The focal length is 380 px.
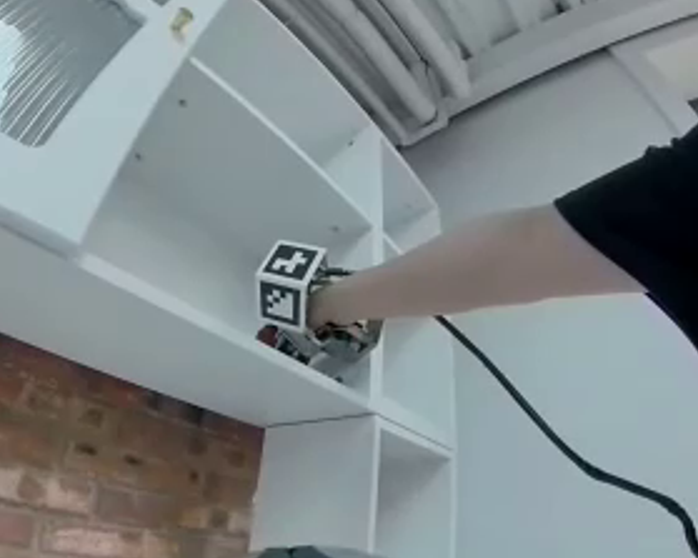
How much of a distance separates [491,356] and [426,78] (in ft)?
4.102

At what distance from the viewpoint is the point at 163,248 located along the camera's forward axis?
580 mm

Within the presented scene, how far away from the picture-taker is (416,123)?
157.7cm

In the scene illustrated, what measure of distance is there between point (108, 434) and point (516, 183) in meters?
1.494

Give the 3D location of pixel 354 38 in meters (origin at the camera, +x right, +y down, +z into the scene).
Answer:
(0.039, -0.840, 1.278)

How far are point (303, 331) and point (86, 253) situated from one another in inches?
9.83

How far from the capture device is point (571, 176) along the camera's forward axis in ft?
4.240

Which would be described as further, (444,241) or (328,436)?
(328,436)

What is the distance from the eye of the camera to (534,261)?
1.035 feet

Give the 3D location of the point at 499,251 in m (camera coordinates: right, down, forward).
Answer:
(0.130, -0.026, 0.331)

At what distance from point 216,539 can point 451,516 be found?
43.3 cm

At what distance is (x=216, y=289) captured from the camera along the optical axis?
0.645 meters

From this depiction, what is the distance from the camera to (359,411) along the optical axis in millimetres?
498

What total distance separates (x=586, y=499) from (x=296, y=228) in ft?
3.035

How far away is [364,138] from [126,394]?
714 mm

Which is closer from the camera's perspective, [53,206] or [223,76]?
[53,206]

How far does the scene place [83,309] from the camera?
0.969 feet

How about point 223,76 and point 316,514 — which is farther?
point 223,76

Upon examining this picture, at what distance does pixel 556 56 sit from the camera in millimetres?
1471

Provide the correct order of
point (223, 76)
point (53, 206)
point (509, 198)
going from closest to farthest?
1. point (53, 206)
2. point (223, 76)
3. point (509, 198)

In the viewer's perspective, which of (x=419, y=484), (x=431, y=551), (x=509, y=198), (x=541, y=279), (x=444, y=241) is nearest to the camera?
(x=541, y=279)

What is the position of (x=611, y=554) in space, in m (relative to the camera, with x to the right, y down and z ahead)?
(0.653, 0.596, 0.673)

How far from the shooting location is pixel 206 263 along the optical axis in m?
0.643
